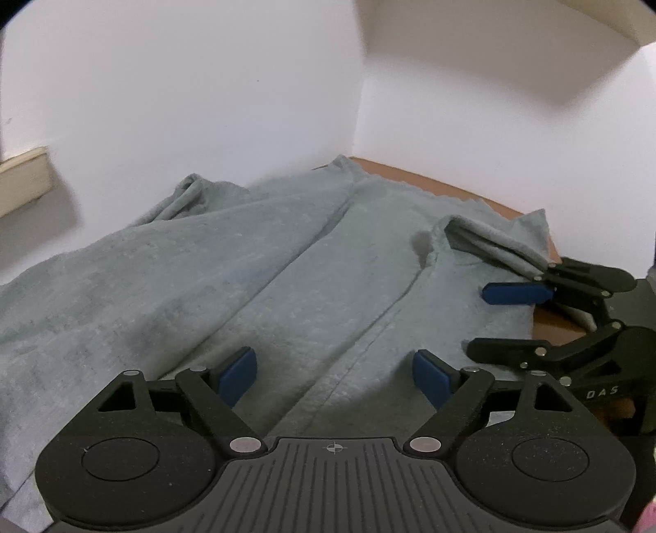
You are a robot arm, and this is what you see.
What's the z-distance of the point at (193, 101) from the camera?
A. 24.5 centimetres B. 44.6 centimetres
A. 24.5 centimetres
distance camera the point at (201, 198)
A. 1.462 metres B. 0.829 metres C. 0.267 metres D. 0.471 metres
C. 0.267 metres
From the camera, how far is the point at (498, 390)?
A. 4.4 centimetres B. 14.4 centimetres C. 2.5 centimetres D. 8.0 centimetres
D. 8.0 centimetres
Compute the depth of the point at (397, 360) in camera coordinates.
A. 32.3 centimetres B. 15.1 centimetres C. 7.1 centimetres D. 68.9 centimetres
B. 15.1 centimetres
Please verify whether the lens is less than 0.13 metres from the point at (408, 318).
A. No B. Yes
A. No
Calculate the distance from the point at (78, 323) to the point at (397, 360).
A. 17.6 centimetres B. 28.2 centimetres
A. 17.6 centimetres
